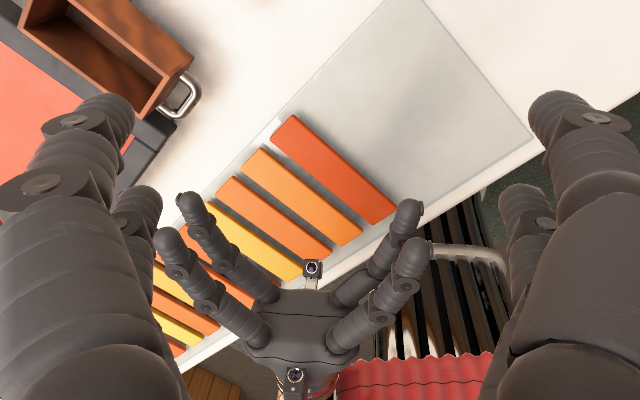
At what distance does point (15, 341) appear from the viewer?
0.153 feet

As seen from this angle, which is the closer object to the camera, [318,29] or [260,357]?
[260,357]

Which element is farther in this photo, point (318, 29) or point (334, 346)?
point (318, 29)

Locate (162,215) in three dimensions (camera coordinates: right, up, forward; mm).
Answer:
(-230, -23, 538)

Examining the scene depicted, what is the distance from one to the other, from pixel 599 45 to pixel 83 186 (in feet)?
1.425

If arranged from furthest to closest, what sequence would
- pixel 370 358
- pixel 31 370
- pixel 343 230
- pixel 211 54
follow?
pixel 370 358, pixel 343 230, pixel 211 54, pixel 31 370

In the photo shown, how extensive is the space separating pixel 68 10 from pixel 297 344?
377 millimetres

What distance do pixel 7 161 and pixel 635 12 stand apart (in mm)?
730

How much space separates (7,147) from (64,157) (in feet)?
1.750

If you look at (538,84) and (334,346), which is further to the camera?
(538,84)

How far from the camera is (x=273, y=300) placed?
298 mm

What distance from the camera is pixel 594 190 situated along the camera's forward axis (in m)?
0.074

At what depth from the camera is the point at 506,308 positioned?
0.620 metres

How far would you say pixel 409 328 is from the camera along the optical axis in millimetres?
583

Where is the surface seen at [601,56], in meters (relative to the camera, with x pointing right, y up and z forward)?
(0.268, 0.136, 0.350)

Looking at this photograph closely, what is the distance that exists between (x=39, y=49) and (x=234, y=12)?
18.7cm

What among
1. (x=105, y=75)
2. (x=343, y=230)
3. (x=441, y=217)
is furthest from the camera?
(x=441, y=217)

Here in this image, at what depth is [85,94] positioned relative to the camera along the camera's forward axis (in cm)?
37.2

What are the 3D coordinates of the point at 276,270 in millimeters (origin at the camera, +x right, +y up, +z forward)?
(-67, -108, 564)

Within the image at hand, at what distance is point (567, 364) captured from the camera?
0.043 metres

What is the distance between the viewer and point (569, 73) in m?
0.362

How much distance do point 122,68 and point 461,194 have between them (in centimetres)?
40.8

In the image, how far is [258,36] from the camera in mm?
371
